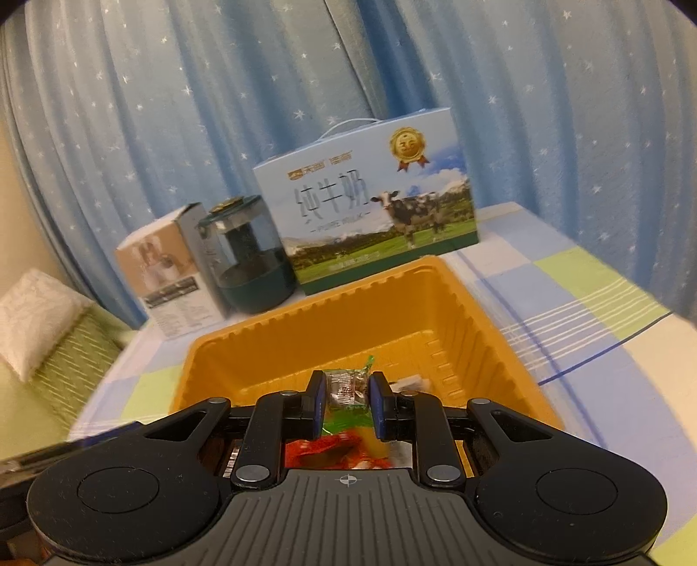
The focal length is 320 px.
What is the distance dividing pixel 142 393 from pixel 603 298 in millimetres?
606

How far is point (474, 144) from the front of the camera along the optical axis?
54.2cm

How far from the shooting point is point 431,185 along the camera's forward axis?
41.0cm

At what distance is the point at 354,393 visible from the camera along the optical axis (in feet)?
0.423

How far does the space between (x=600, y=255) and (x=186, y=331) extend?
0.872 m

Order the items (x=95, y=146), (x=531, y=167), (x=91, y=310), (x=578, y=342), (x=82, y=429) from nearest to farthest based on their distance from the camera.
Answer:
(x=578, y=342)
(x=82, y=429)
(x=531, y=167)
(x=95, y=146)
(x=91, y=310)

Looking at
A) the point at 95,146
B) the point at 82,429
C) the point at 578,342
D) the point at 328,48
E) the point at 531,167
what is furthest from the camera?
the point at 95,146

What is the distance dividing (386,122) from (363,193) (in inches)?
3.97

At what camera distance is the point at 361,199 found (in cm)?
41.7

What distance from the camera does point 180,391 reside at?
10.38 inches

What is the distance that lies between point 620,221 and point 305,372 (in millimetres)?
715

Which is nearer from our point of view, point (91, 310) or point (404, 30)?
point (404, 30)

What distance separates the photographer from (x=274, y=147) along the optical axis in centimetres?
67.1

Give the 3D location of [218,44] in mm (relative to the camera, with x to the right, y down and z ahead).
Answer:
(-288, -569, 508)

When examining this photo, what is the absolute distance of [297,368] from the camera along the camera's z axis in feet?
1.088

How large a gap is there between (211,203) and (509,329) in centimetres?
74.6

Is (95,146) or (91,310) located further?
(91,310)

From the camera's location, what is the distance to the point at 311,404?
0.097 metres

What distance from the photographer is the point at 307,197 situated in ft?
1.357

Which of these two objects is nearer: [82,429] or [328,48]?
[82,429]

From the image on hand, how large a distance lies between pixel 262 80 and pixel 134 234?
0.436 m

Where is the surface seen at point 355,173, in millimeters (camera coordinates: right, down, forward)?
(8, -167, 400)

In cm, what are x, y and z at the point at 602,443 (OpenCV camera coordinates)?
(18.4, 10.3, 16.5)
